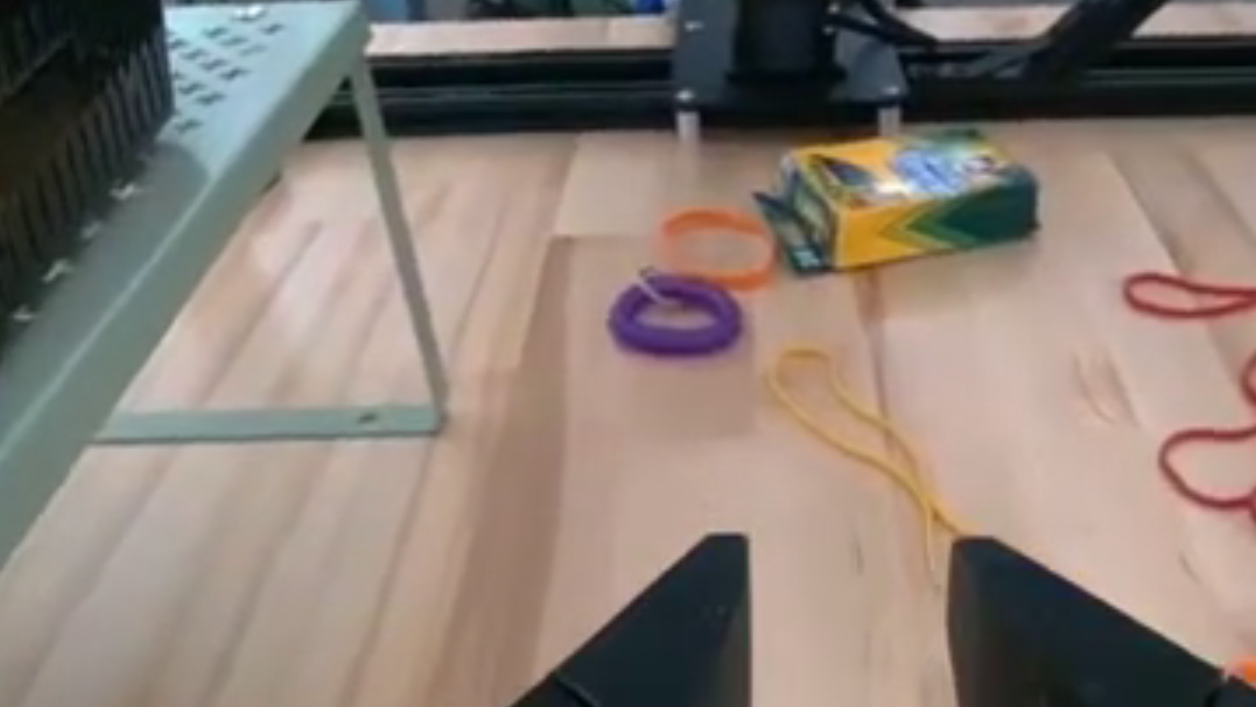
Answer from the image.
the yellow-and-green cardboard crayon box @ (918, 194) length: 121 mm.
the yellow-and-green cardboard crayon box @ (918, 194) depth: 501 mm.
